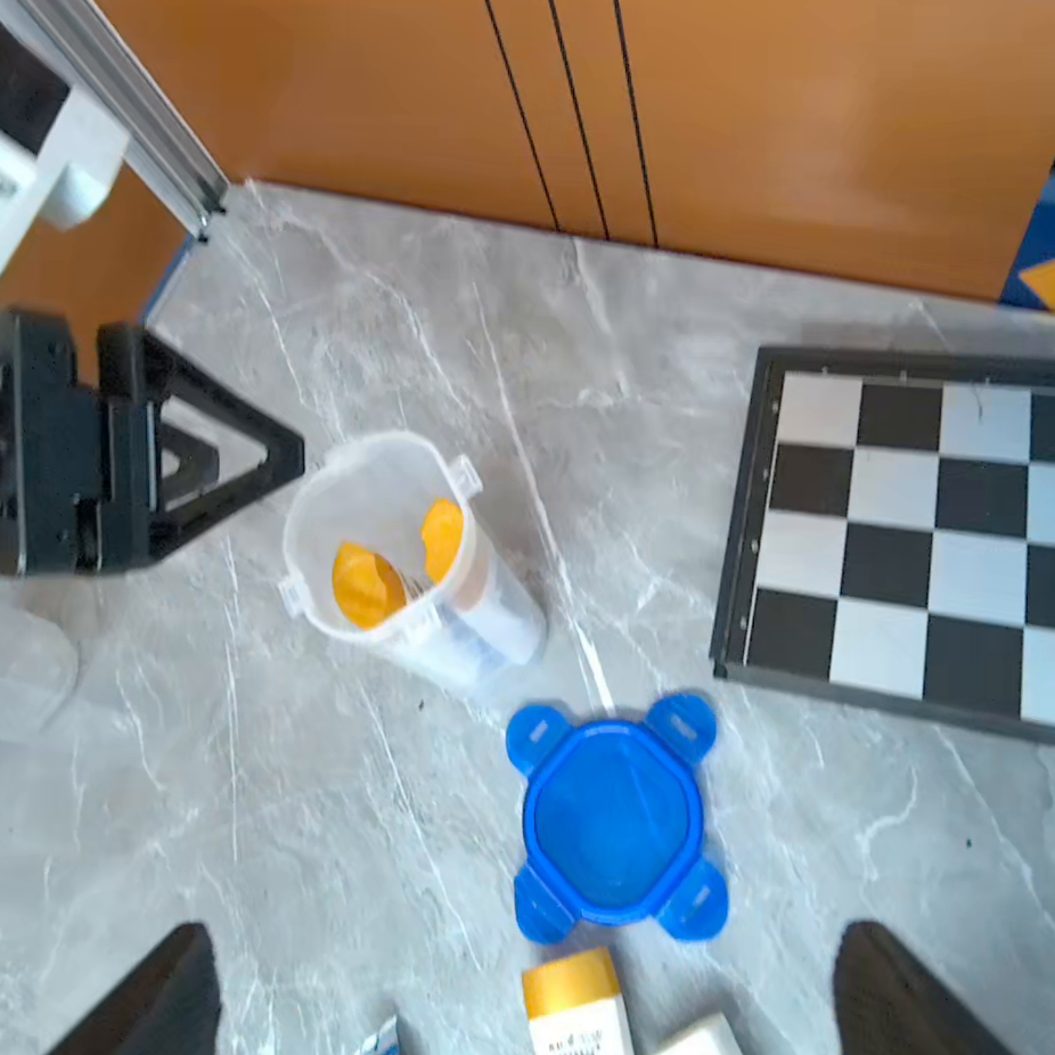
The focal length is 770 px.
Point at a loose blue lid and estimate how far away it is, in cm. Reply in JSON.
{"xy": [613, 820], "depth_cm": 36.0}
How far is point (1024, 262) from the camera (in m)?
0.401
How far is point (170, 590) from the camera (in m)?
0.496
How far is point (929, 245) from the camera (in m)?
0.416
